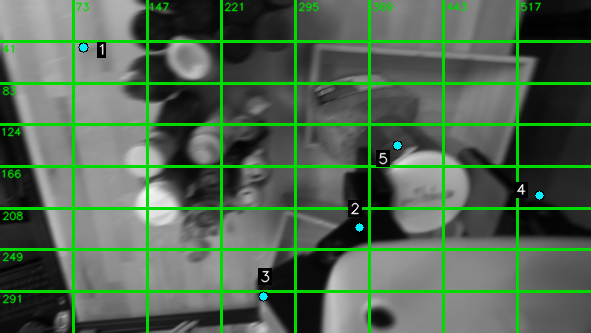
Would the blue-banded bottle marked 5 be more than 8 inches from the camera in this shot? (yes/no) No.
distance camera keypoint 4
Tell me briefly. I'd say 26.1 inches.
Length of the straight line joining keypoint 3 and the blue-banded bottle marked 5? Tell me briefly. Around 4.0 inches.
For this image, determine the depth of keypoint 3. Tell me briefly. 3.9 inches, roughly.
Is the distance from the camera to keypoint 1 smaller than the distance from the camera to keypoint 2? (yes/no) No.
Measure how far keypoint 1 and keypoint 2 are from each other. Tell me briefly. Somewhere around 19.8 inches.
